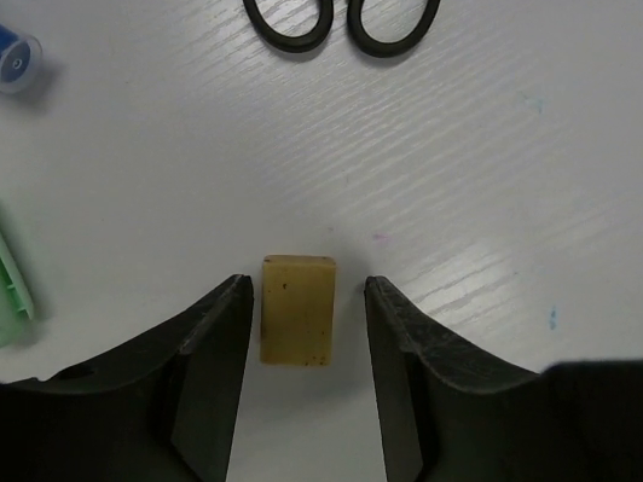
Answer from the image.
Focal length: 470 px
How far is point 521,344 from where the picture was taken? I'd estimate 15.9 cm.
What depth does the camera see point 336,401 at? That's 16.0 cm.
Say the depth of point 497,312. Estimated at 15.7 cm.
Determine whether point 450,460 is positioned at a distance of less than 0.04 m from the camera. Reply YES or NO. NO
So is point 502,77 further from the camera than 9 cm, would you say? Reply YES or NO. YES
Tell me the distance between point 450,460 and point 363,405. Best guess: 10.4 cm.
